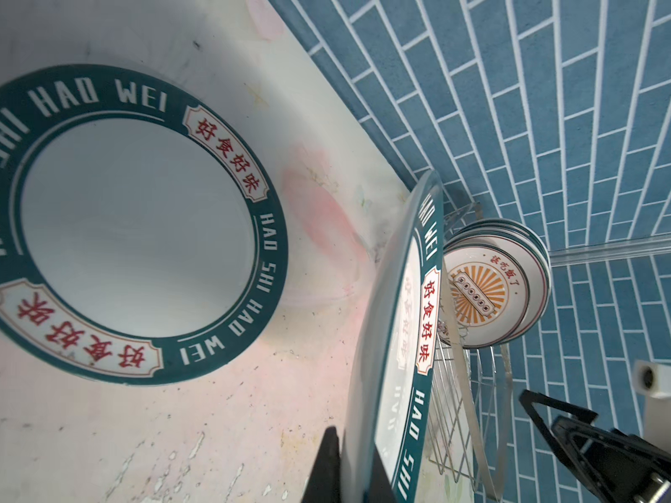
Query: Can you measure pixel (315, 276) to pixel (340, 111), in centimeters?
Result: 23.6 centimeters
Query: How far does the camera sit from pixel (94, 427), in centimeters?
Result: 16.1 centimeters
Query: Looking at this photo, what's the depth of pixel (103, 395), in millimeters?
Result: 167 millimeters
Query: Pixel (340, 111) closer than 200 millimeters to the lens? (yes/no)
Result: no
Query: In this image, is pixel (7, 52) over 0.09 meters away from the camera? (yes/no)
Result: yes
